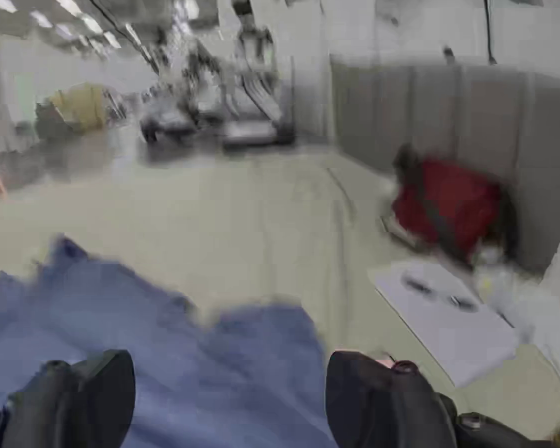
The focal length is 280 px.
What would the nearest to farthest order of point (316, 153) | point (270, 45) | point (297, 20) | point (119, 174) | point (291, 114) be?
point (119, 174)
point (316, 153)
point (270, 45)
point (297, 20)
point (291, 114)

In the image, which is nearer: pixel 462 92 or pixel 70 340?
pixel 70 340

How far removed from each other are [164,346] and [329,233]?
372 millimetres

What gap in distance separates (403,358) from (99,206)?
2.626ft

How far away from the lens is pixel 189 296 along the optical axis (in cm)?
39.4

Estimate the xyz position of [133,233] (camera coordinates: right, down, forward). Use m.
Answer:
(-0.313, 0.020, 0.553)

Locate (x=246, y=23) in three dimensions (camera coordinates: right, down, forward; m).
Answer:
(-0.227, -1.780, 2.112)

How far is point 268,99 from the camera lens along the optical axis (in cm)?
247.3

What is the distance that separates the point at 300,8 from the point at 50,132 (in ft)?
19.606

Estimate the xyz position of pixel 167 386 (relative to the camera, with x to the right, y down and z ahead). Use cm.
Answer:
(-11.2, 17.1, 24.7)

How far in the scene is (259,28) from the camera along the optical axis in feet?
6.750

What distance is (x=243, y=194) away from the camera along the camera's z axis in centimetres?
74.5

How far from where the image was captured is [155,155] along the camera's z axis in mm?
3209

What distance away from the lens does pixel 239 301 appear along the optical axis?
39.1 centimetres

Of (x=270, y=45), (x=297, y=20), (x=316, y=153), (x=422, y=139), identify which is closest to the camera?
(x=422, y=139)

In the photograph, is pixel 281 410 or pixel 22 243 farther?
pixel 22 243

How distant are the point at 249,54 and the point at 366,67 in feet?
5.487

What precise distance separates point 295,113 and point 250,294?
406.3 cm

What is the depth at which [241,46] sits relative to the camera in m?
2.160

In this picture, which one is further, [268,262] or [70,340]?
[268,262]

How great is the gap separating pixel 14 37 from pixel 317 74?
7.249 metres

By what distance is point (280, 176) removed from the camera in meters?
0.878

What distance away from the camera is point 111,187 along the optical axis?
843 millimetres
